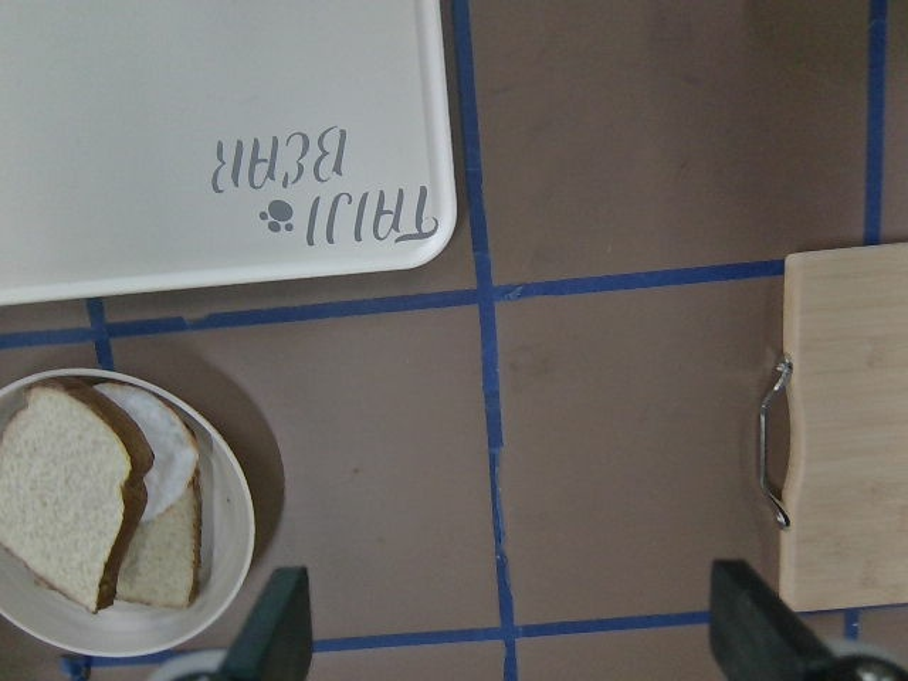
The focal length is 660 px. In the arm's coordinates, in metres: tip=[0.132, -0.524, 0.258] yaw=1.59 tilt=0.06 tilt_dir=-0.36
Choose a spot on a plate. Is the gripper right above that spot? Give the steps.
Plate: at (128, 630)
Spot straight below the gripper: (486, 370)
Error right in the picture ~ -0.250 m
Error up in the picture ~ -0.181 m
Picture right, in the arm's axes = (cos(yaw), sin(yaw)) = (cos(1.59), sin(1.59)) = (-0.019, 1.000)
Picture up, in the arm's axes = (-sin(yaw), cos(yaw)) = (-1.000, -0.019)
Move = error right * picture right + error up * picture up = -0.250 * (-0.019, 1.000) + (-0.181) * (-1.000, -0.019) = (0.186, -0.247) m
Goal = tip + move = (0.132, -0.524) + (0.186, -0.247) = (0.318, -0.771) m
Distance to move = sqrt(0.186**2 + (-0.247)**2) = 0.309 m
Lined up (within 0.02 m)? 0.309 >= 0.02, so no
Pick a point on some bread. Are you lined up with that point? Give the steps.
Bread: at (77, 460)
Spot straight below the gripper: (486, 370)
Error right in the picture ~ -0.247 m
Error up in the picture ~ -0.045 m
Picture right, in the arm's axes = (cos(yaw), sin(yaw)) = (cos(1.59), sin(1.59)) = (-0.019, 1.000)
Picture up, in the arm's axes = (-sin(yaw), cos(yaw)) = (-1.000, -0.019)
Move = error right * picture right + error up * picture up = -0.247 * (-0.019, 1.000) + (-0.045) * (-1.000, -0.019) = (0.050, -0.246) m
Goal = tip + move = (0.132, -0.524) + (0.050, -0.246) = (0.182, -0.770) m
Distance to move = sqrt(0.050**2 + (-0.246)**2) = 0.251 m
Lined up (within 0.02 m)? 0.251 >= 0.02, so no
